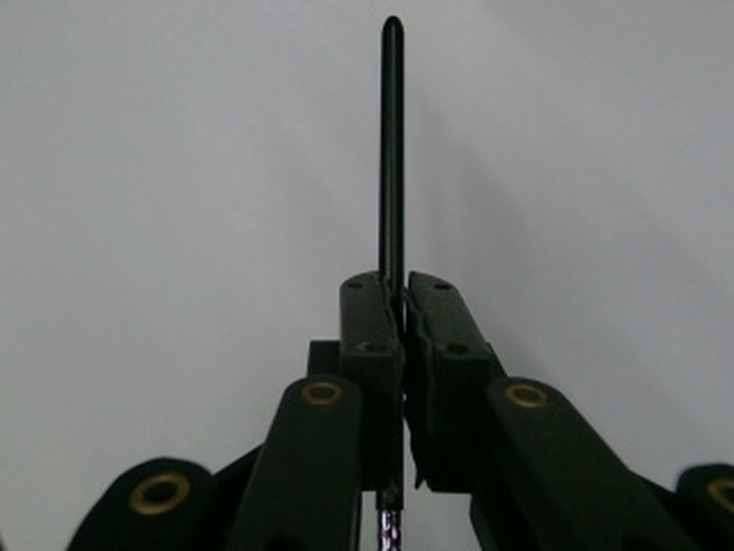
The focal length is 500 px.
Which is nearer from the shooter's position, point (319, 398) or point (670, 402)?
point (319, 398)

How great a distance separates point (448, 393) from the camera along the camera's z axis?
7.4 centimetres

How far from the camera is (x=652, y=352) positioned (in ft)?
0.522

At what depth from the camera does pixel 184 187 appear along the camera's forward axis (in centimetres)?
18.0

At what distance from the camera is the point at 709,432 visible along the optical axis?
15.2 cm

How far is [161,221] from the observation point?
0.176 m

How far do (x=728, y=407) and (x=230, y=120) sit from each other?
0.191 metres

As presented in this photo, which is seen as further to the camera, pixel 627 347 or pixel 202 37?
pixel 202 37

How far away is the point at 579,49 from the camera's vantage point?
0.626 feet

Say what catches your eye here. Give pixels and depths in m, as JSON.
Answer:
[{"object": "rod", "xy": [391, 148], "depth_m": 0.104}]

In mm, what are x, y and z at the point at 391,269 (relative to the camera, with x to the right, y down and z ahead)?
(5, -1, 102)

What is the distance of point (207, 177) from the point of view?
18.0 centimetres

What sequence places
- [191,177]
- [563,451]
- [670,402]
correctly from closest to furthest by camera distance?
[563,451] → [670,402] → [191,177]

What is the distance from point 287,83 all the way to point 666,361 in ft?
0.533

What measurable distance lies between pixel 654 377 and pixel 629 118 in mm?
91

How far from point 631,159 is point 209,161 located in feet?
0.494

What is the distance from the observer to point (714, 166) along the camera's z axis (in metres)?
0.176

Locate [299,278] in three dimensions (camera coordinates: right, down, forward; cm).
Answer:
(-2.3, 0.1, 16.8)
